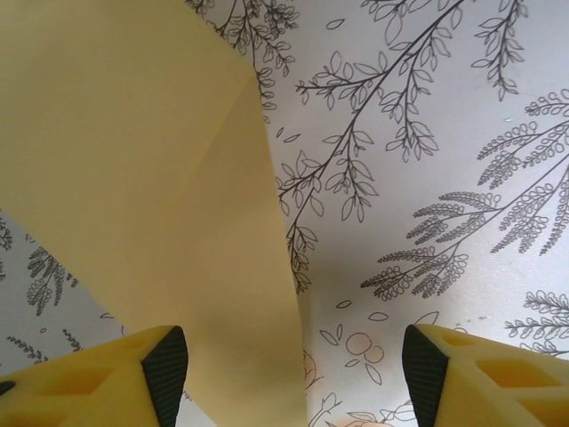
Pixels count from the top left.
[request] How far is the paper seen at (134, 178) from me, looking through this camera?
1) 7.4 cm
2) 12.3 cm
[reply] 2) 12.3 cm
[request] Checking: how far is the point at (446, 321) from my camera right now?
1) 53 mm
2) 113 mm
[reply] 2) 113 mm
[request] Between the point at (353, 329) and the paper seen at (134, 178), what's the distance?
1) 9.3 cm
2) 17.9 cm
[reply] 1) 9.3 cm
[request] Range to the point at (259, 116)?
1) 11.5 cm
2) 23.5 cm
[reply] 1) 11.5 cm
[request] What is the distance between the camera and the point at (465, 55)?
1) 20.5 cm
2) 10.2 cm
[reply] 2) 10.2 cm
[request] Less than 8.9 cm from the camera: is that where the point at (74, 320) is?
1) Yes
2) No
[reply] 2) No
